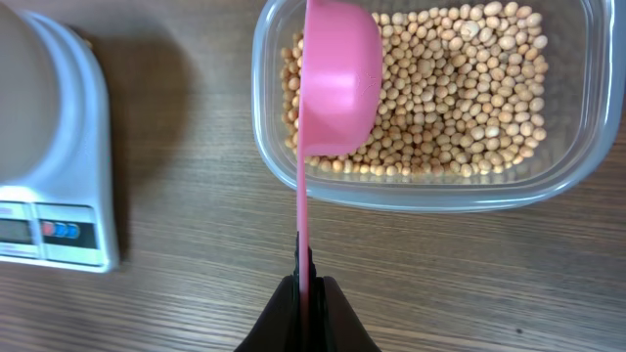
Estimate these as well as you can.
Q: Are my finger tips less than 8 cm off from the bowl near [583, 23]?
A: No.
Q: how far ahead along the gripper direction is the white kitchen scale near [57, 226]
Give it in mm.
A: Roughly 158 mm.
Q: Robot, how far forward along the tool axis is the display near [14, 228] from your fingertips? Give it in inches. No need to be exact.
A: Roughly 7 in.
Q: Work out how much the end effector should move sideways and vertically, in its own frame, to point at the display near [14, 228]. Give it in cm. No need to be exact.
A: 27 cm to the left; 9 cm down.
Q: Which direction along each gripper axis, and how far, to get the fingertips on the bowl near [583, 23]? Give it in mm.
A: 117 mm to the right; 74 mm up; 79 mm forward.
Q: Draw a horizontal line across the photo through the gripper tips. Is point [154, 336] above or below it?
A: Below.
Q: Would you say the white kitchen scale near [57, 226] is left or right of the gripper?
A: Left.
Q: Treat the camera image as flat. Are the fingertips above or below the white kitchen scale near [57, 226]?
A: Below.
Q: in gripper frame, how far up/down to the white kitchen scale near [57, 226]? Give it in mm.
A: 84 mm down.
